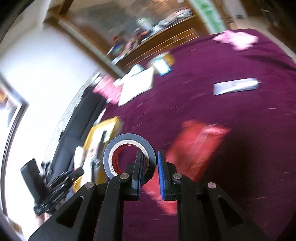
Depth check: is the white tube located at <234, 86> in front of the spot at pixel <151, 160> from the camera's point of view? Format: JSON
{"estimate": false}
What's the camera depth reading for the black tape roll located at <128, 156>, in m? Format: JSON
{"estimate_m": 0.293}
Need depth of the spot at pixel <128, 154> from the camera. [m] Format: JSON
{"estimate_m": 0.296}
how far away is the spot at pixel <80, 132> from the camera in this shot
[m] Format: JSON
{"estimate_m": 1.170}
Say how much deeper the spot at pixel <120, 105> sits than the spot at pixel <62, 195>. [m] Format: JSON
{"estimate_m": 0.361}
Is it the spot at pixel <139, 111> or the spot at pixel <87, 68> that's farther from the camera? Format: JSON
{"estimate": "spot at pixel <87, 68>"}
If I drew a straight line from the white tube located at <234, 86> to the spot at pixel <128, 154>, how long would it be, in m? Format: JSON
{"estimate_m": 0.306}
